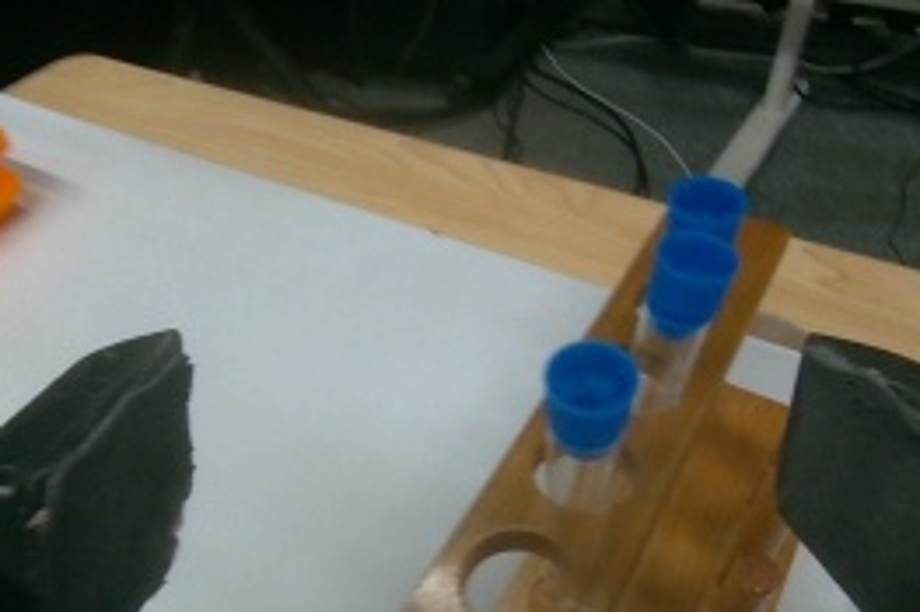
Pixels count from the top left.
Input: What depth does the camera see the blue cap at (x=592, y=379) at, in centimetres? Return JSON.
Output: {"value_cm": 13.6}
